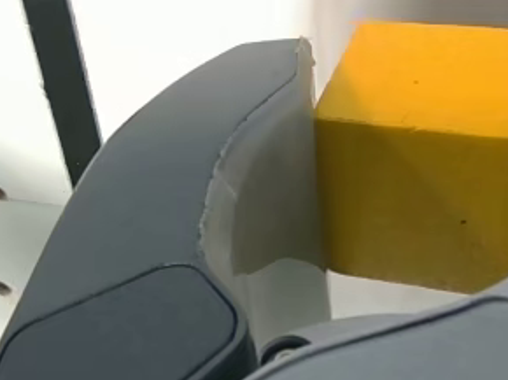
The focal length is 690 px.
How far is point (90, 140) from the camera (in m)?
0.282
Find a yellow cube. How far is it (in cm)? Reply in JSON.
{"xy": [428, 104], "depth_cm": 12.1}
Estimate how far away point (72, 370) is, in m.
0.067
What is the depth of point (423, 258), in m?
0.126
